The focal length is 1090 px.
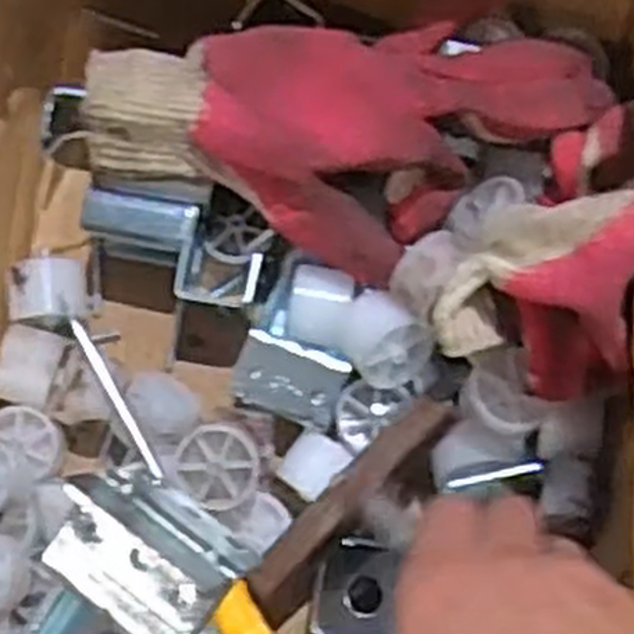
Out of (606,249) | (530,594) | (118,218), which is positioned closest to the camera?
(530,594)

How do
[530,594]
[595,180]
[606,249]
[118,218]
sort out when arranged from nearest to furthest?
[530,594]
[606,249]
[595,180]
[118,218]

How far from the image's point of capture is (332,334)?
1.558ft

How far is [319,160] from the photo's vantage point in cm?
43.7

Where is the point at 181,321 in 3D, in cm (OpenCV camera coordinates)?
(-6.3, 0.2, 50.3)

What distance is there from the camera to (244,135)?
0.441 metres

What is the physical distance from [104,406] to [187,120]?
0.125m

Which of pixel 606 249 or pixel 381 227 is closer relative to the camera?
pixel 606 249

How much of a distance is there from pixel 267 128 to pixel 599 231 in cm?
14.3

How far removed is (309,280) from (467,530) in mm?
155

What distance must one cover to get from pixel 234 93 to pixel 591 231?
0.528 feet

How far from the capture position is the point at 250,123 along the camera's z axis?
44.3 centimetres

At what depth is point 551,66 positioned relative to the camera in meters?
0.464

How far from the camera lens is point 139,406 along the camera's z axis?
1.516ft

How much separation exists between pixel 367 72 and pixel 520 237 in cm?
10.3

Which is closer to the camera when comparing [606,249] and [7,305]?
[606,249]

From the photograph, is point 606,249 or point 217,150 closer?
point 606,249

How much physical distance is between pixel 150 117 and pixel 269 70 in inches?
2.07

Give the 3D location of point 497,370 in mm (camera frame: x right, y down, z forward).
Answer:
(72, 22, 443)

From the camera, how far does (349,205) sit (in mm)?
444

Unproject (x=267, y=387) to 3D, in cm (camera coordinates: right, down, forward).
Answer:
(-2.1, 3.0, 46.2)

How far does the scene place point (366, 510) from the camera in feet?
1.390

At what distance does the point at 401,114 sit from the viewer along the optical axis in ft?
1.435
